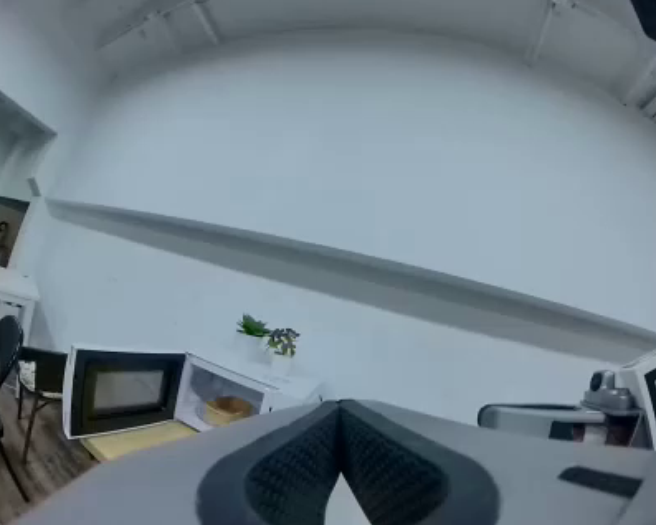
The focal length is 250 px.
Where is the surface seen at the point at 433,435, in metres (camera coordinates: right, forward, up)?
(0.036, 0.069, -0.058)

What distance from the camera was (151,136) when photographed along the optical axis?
1408 mm

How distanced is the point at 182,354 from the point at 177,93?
1844mm

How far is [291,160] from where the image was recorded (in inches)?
41.89

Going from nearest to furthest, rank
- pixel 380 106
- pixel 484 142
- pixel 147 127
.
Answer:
1. pixel 484 142
2. pixel 380 106
3. pixel 147 127

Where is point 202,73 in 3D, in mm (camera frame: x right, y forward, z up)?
(-922, 1509, 1406)

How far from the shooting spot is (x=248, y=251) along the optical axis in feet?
3.77

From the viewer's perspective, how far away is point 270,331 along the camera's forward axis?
89.0 cm

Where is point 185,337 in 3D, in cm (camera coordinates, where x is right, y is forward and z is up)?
(-70.4, 110.5, -36.2)

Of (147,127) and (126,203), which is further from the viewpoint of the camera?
(147,127)

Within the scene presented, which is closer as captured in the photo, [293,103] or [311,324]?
[311,324]

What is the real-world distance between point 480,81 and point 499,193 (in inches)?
27.30

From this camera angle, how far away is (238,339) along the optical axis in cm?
84.2

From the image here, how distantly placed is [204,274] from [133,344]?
2.073 feet

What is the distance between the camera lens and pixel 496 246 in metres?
0.79

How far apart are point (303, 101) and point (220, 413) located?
4.650 ft

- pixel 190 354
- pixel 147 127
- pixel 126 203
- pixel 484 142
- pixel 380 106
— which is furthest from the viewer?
pixel 147 127

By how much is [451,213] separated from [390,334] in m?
0.51

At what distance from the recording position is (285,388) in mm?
662

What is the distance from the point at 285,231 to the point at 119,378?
2.398 feet

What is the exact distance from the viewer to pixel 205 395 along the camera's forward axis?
80.5 centimetres

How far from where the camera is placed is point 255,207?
1027mm

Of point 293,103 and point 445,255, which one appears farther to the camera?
point 293,103
